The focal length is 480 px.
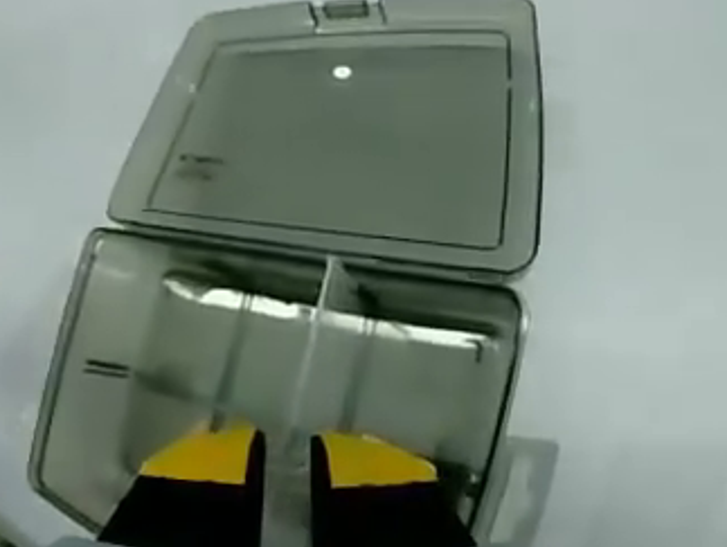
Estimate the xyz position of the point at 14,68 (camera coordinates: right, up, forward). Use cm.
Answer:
(-30.4, 17.7, 30.8)

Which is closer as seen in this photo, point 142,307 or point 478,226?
point 478,226

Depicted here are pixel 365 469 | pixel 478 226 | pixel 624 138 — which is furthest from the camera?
pixel 624 138

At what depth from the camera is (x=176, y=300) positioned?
0.200 m

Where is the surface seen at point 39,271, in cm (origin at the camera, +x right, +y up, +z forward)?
(-18.7, -0.3, 23.2)

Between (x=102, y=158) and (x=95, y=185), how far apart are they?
17mm

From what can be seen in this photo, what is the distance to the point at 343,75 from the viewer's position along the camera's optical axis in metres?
0.182

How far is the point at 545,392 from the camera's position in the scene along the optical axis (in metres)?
0.155

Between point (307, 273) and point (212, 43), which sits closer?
point (307, 273)

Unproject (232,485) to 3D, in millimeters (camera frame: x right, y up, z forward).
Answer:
(-25, -43, 87)

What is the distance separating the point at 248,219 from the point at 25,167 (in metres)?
0.215

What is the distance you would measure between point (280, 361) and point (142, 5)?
26.9 cm

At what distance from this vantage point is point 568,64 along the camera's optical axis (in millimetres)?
180

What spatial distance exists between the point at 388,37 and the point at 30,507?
0.992 feet

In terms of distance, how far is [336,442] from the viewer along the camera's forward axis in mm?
107

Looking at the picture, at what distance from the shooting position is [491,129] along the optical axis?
157mm

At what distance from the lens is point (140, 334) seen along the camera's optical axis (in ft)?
0.642

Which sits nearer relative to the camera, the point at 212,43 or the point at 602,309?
the point at 602,309

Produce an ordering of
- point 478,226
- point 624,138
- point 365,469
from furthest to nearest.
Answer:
point 624,138 → point 478,226 → point 365,469

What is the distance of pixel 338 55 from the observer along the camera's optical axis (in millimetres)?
185

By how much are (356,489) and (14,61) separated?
1.468ft

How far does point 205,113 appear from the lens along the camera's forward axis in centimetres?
19.2

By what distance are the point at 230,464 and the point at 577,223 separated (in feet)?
0.465
